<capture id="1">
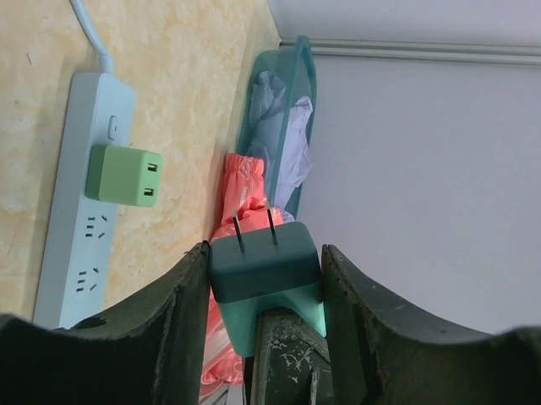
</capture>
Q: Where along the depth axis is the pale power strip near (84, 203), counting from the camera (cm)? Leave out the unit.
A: 26.6
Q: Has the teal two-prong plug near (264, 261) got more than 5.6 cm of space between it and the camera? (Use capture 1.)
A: yep
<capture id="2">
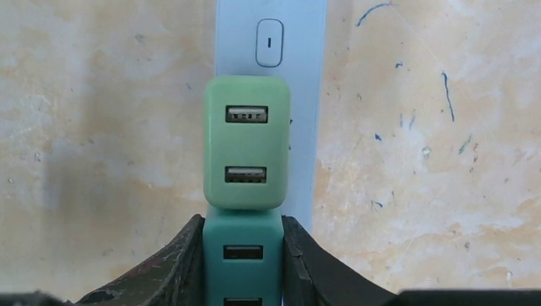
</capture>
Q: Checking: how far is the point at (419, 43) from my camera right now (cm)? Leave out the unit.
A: 18.3
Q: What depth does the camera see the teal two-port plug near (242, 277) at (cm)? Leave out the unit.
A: 12.0
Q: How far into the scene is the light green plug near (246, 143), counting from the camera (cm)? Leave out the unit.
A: 11.2
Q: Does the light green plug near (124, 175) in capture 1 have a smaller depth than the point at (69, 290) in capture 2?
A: nope
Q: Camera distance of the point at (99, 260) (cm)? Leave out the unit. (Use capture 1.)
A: 29.0
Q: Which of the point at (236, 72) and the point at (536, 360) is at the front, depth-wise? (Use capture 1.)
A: point at (536, 360)
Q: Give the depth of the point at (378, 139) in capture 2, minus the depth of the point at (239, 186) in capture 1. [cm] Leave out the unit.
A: -34.6
